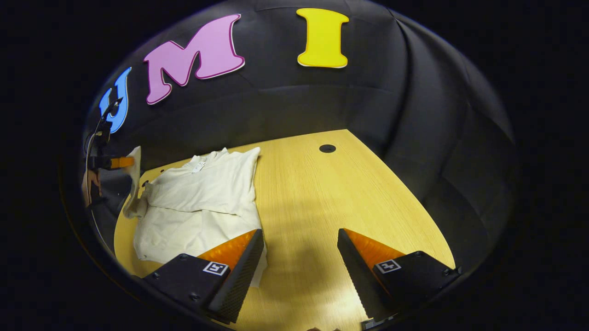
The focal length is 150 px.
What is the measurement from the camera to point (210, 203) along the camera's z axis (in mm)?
302

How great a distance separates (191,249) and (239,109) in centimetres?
46.8

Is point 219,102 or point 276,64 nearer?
point 276,64

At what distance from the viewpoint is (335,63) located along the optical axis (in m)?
0.340

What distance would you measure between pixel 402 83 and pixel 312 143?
0.510 metres

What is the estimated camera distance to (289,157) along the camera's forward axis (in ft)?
1.482

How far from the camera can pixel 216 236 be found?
0.770 ft

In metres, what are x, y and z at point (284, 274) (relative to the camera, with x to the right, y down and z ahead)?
(-0.018, 0.190, 0.178)

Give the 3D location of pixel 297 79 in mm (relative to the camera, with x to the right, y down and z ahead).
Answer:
(5, -316, 379)

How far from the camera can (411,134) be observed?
45.4 centimetres

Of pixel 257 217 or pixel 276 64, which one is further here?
pixel 276 64

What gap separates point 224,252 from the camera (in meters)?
0.090

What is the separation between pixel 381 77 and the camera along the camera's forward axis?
382 mm

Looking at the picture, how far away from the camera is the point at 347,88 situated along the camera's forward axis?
1.392 ft

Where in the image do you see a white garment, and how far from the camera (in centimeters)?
(202,202), 30.5 centimeters

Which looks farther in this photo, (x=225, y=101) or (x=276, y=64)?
(x=225, y=101)

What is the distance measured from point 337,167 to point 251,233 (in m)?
0.309

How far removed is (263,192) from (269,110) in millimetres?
310

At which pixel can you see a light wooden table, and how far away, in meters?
(322,193), 0.316 meters
